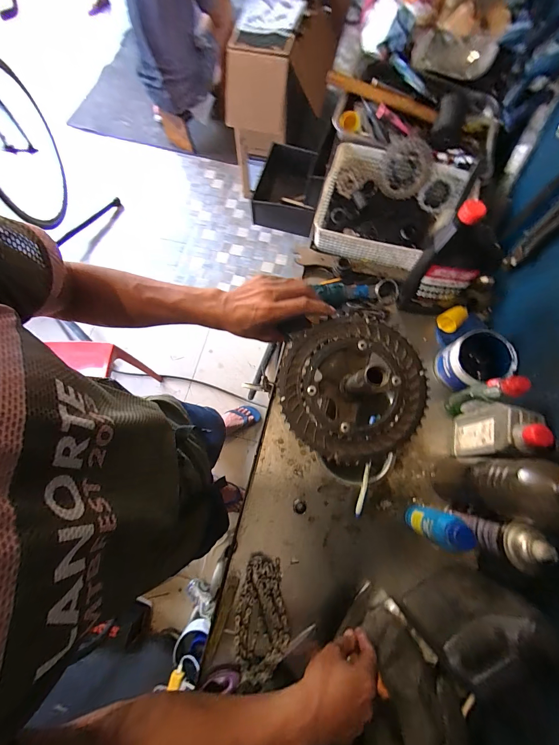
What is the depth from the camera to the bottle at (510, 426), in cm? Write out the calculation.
Opposite edges: (452, 437), (552, 432)
Actual size across the line of sight ≈ 16.6 cm
Size in the image = sqrt((552 - 452)^2 + (437 - 432)^2) = 100 px
Focal length ≈ 300 px
Distance = focal length * actual size / size in the image = 300 * 16.6 / 100 = 49.8 cm
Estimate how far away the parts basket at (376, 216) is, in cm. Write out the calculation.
Opposite edges: (326, 175), (450, 218)
Actual size across the line of sight ≈ 30.1 cm
Size in the image = sqrt((450 - 326)^2 + (218 - 175)^2) = 131 px
Distance = focal length * actual size / size in the image = 300 * 30.1 / 131 = 68.9 cm
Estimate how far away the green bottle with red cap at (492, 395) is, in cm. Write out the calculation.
Opposite edges: (445, 406), (530, 380)
Actual size across the line of sight ≈ 16.0 cm
Size in the image = sqrt((530 - 445)^2 + (406 - 380)^2) = 89 px
Distance = focal length * actual size / size in the image = 300 * 16.0 / 89 = 53.9 cm
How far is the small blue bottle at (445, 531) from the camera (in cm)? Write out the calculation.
Opposite edges: (406, 508), (476, 547)
Actual size across the line of sight ≈ 12.5 cm
Size in the image = sqrt((476 - 406)^2 + (547 - 508)^2) = 80 px
Distance = focal length * actual size / size in the image = 300 * 12.5 / 80 = 46.9 cm
